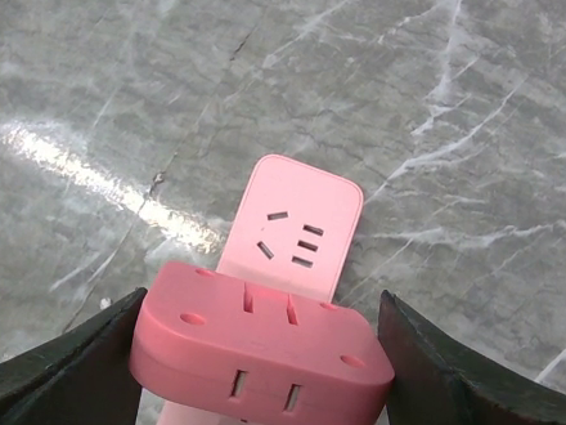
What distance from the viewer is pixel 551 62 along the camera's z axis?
244 mm

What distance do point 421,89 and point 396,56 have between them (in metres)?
0.019

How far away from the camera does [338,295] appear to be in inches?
8.39

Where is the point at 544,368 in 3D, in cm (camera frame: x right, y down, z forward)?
(11.2, 6.7, 21.3)

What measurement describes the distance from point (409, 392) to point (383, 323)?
3.3 cm

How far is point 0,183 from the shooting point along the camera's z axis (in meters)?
0.213

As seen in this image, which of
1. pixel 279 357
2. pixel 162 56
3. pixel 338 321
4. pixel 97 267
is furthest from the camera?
pixel 162 56

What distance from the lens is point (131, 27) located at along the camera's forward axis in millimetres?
232

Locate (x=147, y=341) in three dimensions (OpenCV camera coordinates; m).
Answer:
(-0.030, 0.028, 0.109)

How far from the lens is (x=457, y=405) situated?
0.081m

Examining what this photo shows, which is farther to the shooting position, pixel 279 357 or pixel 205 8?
pixel 205 8

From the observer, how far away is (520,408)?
68 mm

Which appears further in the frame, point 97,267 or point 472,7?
point 472,7

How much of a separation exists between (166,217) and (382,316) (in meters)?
0.107

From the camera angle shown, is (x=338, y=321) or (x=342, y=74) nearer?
(x=338, y=321)

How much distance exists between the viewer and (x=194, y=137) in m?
0.223

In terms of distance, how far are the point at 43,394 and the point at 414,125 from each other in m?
0.192

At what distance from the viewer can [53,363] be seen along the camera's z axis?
92mm

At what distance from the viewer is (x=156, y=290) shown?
0.425 feet

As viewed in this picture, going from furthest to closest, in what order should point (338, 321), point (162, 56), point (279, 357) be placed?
1. point (162, 56)
2. point (338, 321)
3. point (279, 357)

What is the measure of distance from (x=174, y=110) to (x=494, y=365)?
17.5cm

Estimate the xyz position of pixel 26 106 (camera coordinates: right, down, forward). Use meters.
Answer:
(-0.111, -0.046, 0.221)

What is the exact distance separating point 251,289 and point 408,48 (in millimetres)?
150
